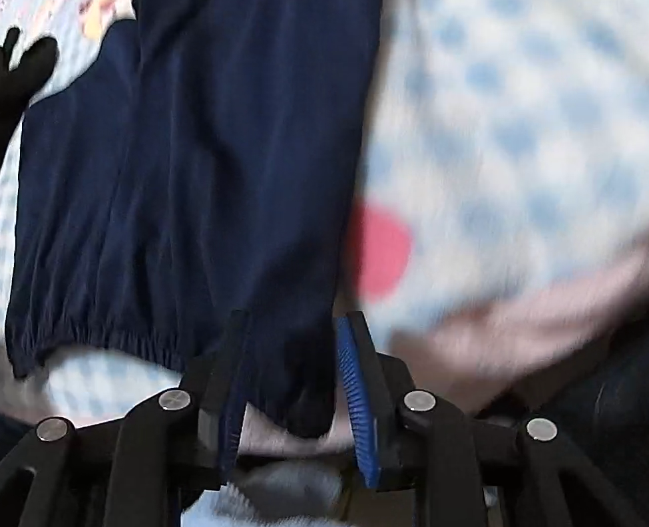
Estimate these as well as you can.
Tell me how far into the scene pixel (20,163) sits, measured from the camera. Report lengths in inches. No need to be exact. Approx. 12 inches
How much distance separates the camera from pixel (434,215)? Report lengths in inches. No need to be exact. Approx. 5 inches
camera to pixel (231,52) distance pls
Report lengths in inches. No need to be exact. Approx. 8 inches
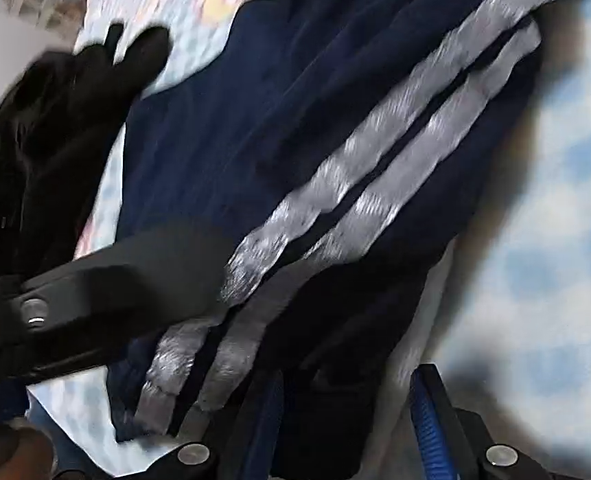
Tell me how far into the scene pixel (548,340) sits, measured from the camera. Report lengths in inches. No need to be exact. Approx. 4 inches
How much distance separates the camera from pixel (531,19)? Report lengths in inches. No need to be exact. Approx. 4 inches
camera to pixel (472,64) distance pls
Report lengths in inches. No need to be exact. Approx. 4 inches
